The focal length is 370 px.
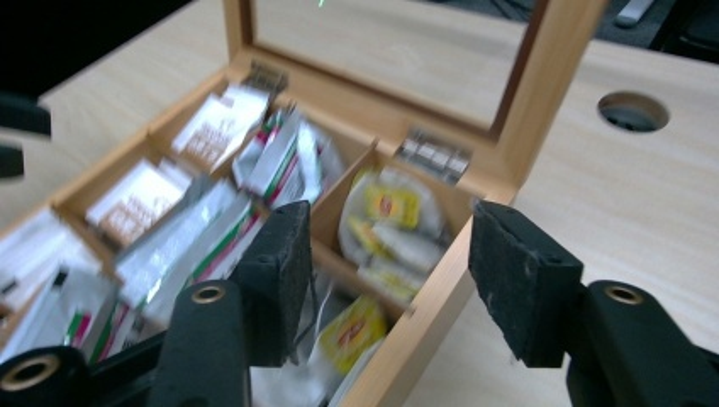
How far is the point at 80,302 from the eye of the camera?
17.2 cm

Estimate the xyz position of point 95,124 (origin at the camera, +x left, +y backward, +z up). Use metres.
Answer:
(0.277, -0.385, 0.083)

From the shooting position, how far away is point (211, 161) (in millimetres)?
231

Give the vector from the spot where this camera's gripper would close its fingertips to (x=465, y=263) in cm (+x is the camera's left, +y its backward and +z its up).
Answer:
(-3.8, -4.9, -2.0)

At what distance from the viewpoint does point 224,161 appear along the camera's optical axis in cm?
21.9

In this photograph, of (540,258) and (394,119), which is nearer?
(540,258)

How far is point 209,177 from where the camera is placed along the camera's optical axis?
8.21 inches

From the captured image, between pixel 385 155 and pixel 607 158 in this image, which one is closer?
pixel 385 155

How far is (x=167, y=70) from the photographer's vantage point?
42.6 centimetres

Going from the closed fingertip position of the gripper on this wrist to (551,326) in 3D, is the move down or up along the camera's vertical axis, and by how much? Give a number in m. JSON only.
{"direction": "down", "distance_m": 0.018}

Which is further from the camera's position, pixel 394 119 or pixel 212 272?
pixel 394 119

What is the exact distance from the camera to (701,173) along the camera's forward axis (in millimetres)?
253

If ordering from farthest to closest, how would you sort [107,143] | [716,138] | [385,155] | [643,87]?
[107,143]
[643,87]
[716,138]
[385,155]

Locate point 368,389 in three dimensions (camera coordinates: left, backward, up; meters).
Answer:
(-0.004, -0.137, -0.070)

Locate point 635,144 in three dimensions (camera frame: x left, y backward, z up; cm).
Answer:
(-20.8, -27.5, 4.4)

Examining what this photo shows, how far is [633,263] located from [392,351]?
177 mm

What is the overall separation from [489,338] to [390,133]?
0.430 ft

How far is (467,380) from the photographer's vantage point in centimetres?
20.1

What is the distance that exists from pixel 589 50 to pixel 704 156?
142 millimetres

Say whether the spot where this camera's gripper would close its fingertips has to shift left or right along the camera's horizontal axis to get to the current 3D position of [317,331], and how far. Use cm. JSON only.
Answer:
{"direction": "left", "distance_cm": 2.6}

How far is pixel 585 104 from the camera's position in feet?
1.004

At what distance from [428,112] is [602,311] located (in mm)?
153

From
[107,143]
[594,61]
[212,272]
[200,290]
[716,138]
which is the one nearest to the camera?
[200,290]

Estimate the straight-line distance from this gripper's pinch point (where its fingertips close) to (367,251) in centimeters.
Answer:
9.0

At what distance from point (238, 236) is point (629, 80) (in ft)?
1.126

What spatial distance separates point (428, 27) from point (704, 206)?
294mm

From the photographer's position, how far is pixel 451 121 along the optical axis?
0.627 ft
